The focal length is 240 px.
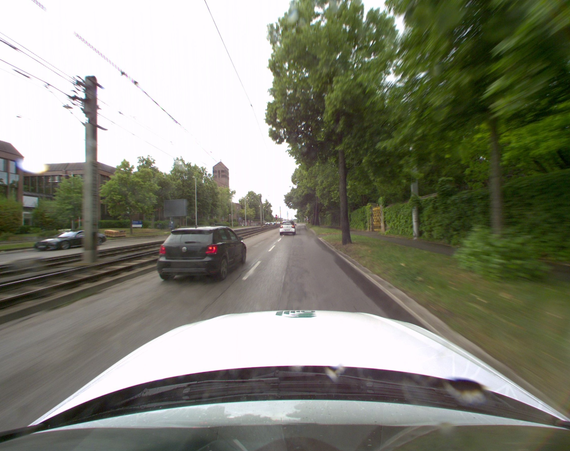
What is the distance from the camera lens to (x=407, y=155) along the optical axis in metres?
7.49

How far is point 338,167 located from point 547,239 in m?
8.12

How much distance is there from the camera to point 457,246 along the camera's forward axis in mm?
5785

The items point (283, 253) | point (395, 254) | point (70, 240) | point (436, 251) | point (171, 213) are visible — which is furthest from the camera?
point (171, 213)

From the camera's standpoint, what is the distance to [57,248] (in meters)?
19.4

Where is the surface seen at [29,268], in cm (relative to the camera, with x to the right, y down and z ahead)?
(-854, 143, 841)

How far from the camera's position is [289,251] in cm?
1222

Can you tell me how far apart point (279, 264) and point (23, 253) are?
2167 cm

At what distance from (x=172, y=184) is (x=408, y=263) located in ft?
139

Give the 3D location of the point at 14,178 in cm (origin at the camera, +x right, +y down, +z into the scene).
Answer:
(-3223, -562, 2973)

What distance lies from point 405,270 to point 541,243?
16.4 feet

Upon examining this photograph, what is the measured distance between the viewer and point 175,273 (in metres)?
5.25

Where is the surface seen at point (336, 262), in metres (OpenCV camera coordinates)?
(1.88, 1.29, 8.67)

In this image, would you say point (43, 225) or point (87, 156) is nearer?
point (87, 156)

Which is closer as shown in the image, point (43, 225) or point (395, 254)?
point (395, 254)

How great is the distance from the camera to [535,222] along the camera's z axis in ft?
24.3

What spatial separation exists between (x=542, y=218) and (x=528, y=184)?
1161 millimetres

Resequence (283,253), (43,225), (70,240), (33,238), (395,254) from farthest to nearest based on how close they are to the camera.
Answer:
(43,225)
(33,238)
(70,240)
(283,253)
(395,254)

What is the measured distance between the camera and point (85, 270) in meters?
8.20

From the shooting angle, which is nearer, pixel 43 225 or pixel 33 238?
pixel 33 238

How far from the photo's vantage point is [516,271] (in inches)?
176

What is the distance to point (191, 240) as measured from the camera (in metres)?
5.40

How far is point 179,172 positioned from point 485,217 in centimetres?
5097
